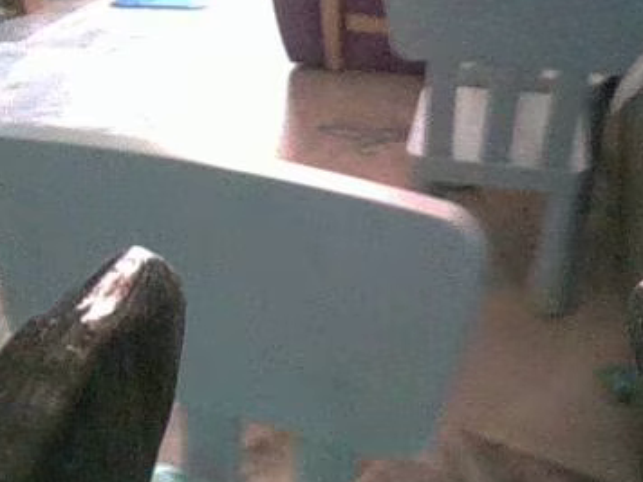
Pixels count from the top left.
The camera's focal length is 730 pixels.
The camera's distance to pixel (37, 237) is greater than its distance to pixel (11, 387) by 0.472 m.
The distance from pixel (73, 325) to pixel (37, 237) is 0.496 m.
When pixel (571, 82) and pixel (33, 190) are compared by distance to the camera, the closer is pixel (33, 190).
